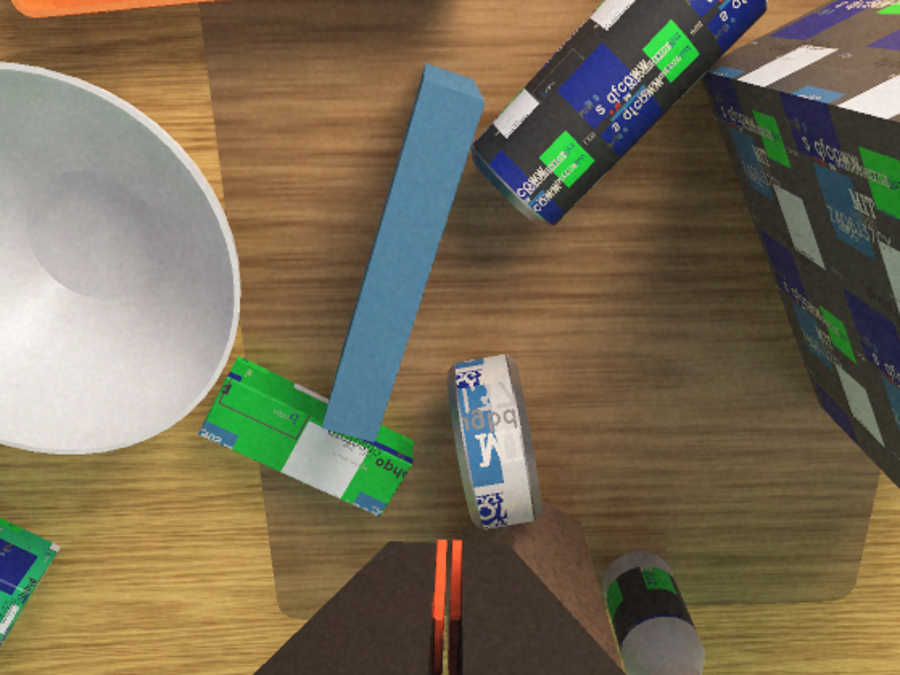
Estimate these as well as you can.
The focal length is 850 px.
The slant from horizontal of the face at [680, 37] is 6°.
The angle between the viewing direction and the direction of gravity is 21°.
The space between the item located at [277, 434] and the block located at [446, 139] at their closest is 29 mm.
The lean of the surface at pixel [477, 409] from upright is 40°.
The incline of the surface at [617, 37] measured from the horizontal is 36°.
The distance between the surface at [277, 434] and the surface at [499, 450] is 124 mm.
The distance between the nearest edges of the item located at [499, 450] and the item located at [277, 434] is 28 mm.
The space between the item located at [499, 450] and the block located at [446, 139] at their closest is 28 mm.
